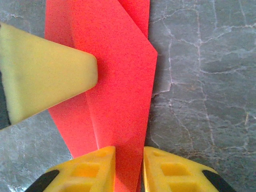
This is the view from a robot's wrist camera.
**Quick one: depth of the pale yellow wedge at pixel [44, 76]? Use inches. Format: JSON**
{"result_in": 2.4}

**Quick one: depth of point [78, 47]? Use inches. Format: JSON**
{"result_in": 4.2}

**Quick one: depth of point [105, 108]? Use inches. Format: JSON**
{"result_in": 3.8}

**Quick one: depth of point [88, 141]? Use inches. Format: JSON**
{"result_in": 4.4}

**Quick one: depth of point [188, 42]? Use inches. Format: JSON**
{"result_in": 3.1}

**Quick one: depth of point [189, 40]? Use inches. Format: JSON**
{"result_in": 3.1}

